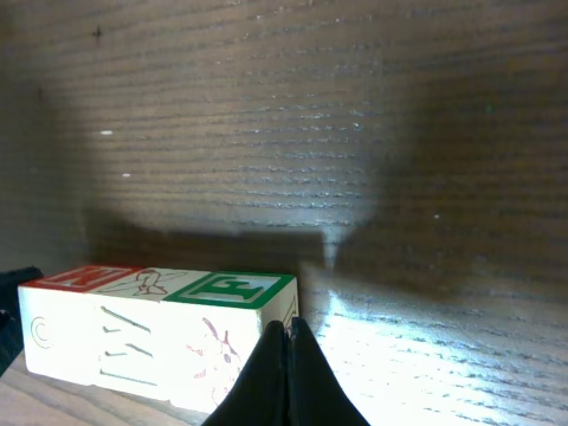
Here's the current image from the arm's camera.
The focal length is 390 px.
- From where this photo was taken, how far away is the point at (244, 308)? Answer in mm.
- The camera is 93 mm from the point at (244, 308).
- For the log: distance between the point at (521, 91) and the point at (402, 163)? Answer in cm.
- roughly 3.1 cm
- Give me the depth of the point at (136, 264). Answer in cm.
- It's 14.3 cm away.
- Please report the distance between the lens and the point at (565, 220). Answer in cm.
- Around 9.2 cm.
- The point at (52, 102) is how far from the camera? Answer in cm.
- That's 14.8 cm.
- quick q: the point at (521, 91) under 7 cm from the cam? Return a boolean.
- false
